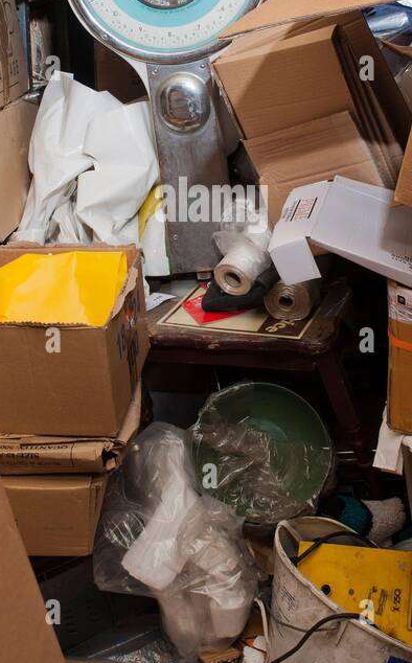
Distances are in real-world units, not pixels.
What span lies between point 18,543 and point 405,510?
109cm

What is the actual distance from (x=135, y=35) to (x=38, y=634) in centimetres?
108

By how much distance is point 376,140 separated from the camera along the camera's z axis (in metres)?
1.59

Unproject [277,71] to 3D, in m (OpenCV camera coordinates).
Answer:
(0.11, -0.41, 1.53)

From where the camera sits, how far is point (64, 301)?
1380mm

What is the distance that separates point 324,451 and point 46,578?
0.51 metres

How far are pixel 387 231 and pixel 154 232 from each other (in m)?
0.50

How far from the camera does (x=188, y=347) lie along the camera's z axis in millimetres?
1569

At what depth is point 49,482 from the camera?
54.4 inches

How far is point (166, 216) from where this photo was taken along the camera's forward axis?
1.69 m

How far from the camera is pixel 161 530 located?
1.59 m

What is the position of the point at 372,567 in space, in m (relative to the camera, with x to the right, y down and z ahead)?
(0.26, 0.37, 1.57)

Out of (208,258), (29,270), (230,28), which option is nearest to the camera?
(230,28)

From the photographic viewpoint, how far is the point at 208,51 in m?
1.54

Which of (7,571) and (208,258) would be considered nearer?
(7,571)

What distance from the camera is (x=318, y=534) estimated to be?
5.38 feet

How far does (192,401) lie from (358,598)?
597 mm

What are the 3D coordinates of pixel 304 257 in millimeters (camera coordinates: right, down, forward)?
(142, -107, 1397)

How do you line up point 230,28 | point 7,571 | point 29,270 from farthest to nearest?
point 29,270 > point 230,28 > point 7,571

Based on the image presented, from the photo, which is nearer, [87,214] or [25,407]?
[25,407]

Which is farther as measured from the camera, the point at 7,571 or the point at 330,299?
the point at 330,299

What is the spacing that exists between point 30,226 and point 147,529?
0.56 meters

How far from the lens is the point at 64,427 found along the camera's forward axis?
1.37 m
